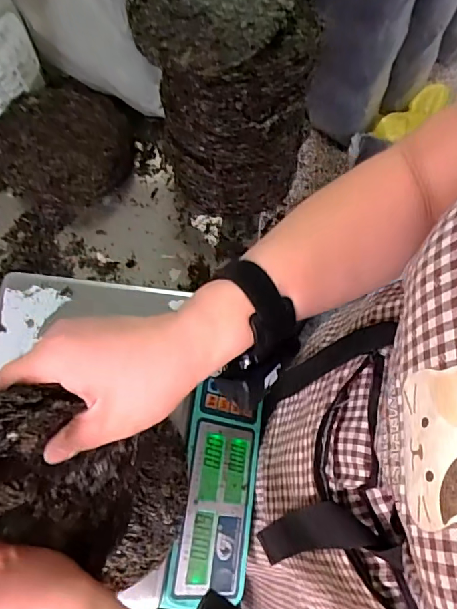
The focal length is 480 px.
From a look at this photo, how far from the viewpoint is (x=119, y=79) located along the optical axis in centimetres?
81.6

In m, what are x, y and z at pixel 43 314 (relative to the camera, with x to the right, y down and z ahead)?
(-0.205, 0.012, 0.539)

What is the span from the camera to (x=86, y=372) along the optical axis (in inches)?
10.77

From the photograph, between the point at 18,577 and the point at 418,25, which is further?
the point at 418,25

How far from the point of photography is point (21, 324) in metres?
0.535

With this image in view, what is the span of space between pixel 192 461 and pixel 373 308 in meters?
0.251

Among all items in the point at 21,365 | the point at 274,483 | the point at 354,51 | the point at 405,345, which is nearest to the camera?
the point at 405,345

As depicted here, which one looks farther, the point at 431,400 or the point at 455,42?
the point at 455,42

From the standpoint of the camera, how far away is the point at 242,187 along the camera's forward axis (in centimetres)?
74.1

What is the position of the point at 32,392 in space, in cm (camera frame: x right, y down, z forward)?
(-10.8, 4.9, 26.5)

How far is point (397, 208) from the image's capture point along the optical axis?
33.7 centimetres

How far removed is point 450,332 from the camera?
0.649 feet

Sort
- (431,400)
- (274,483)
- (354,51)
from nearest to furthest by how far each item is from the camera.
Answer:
1. (431,400)
2. (274,483)
3. (354,51)

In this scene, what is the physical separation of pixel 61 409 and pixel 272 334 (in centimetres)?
13.7

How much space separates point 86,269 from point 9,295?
0.238 metres

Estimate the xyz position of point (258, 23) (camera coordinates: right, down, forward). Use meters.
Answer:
(0.034, -0.318, 0.563)

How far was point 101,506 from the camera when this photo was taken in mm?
359

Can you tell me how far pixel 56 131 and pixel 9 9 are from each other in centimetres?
18.1

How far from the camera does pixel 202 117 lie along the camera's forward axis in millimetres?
636

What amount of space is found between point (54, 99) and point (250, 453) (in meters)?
0.655

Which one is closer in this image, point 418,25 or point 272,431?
point 272,431

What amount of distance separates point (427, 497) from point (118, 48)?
776 mm

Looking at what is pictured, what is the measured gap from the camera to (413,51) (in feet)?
4.546
